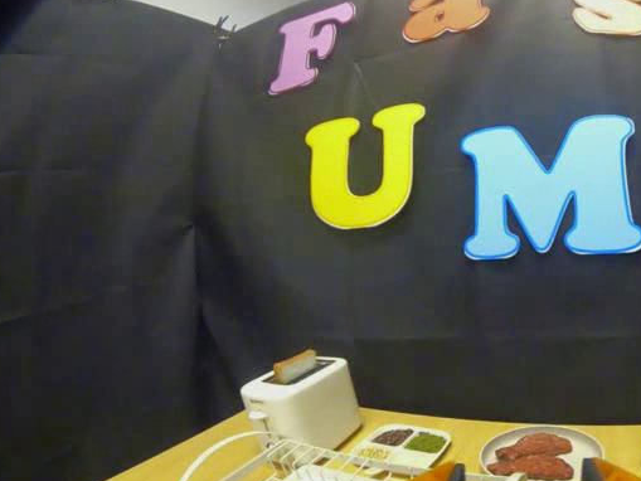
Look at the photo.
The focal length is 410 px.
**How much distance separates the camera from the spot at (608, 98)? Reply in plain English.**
It's 60.9 centimeters away.

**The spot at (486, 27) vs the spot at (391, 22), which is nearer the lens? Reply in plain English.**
The spot at (486, 27), I think.

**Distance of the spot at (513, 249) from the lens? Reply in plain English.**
About 70.0 centimeters.

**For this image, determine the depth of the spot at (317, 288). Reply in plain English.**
Close to 96.9 centimeters.

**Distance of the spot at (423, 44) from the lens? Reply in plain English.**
I'd estimate 87.3 centimeters.

